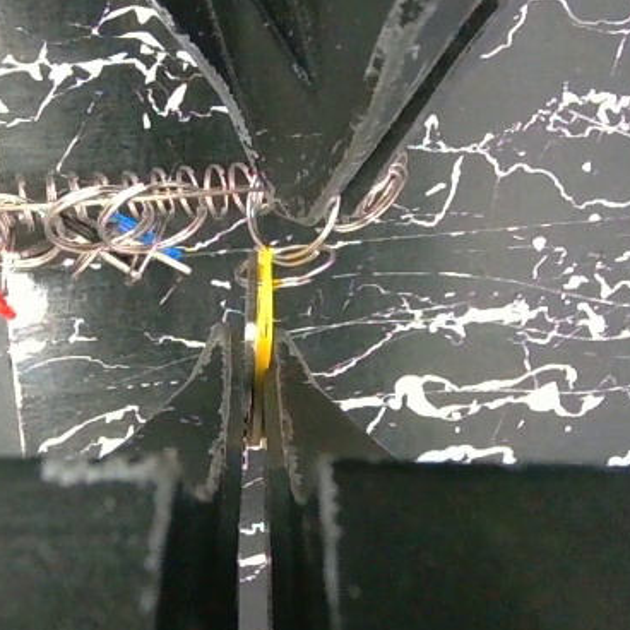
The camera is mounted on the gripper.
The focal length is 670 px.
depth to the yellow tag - 0.112m.
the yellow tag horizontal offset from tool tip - 0.002m to the right.
